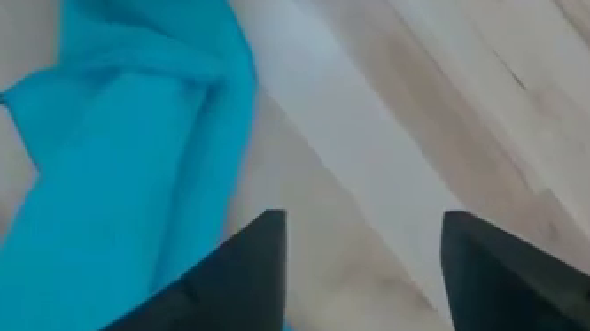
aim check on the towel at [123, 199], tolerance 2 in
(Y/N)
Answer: N
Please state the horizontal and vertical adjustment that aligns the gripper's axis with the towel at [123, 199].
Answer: 3.5 in to the left, 2.3 in down
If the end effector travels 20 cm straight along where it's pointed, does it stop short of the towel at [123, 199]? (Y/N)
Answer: N
